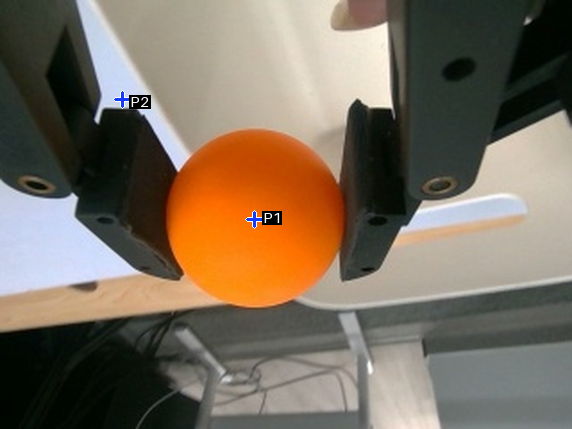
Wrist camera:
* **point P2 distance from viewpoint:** 300mm
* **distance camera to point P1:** 91mm
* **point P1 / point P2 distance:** 258mm
